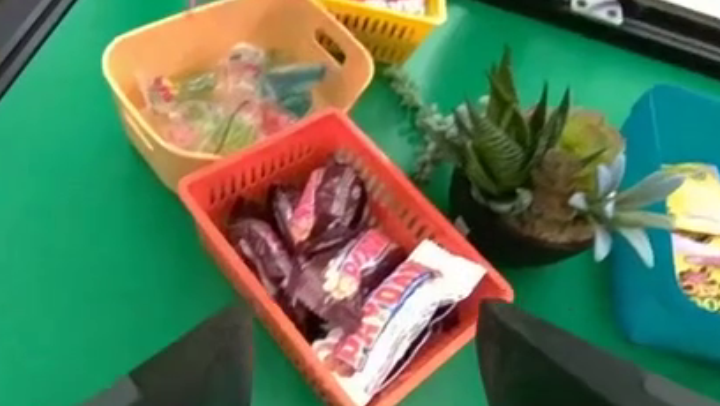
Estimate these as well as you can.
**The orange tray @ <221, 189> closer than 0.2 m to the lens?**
No.

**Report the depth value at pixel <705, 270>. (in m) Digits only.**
0.394

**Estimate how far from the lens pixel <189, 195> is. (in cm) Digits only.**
28.8

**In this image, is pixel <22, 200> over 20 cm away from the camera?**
Yes.

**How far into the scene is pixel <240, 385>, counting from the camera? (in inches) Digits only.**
3.5

